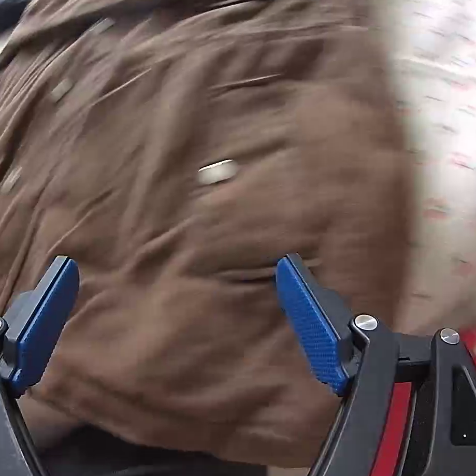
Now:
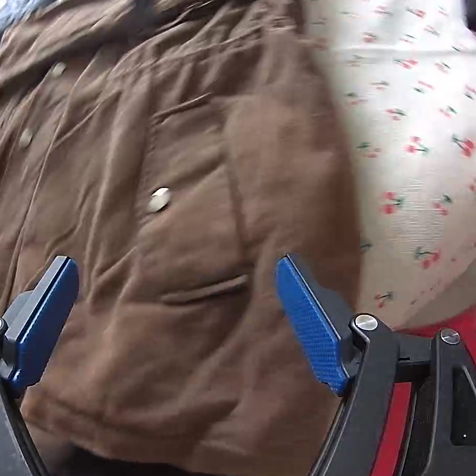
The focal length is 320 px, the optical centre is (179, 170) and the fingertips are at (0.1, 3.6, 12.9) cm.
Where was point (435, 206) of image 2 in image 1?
[475, 221]
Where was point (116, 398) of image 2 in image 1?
[163, 379]
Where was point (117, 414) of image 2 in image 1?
[164, 397]
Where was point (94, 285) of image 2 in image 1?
[139, 252]
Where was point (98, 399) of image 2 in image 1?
[138, 379]
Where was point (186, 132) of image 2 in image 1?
[249, 109]
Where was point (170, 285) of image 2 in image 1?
[231, 261]
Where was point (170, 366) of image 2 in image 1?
[226, 347]
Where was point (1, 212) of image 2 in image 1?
[25, 164]
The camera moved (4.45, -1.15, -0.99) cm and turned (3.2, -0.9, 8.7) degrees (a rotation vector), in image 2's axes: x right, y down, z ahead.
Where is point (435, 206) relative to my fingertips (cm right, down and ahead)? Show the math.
Same point in image 1: (475, 221)
Lens distortion: too large to triangulate
Depth by eye: about 14.5 cm
Right of the camera: about 15.4 cm
Down from the camera: about 2.2 cm
Offset = (right, down, depth) - fingertips = (15.4, 2.2, 14.5) - (0.1, 3.6, 12.9) = (15.3, -1.4, 1.6) cm
Would closing now pinch that exact spot? no
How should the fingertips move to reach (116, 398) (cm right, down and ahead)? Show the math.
Same point in image 1: (163, 379)
Lens distortion: too large to triangulate
Depth by eye: about 14.2 cm
Right of the camera: about -3.5 cm
Down from the camera: about 12.7 cm
Offset = (right, down, depth) - fingertips = (-3.5, 12.7, 14.2) - (0.1, 3.6, 12.9) = (-3.6, 9.1, 1.3) cm
Would closing now pinch that exact spot? no
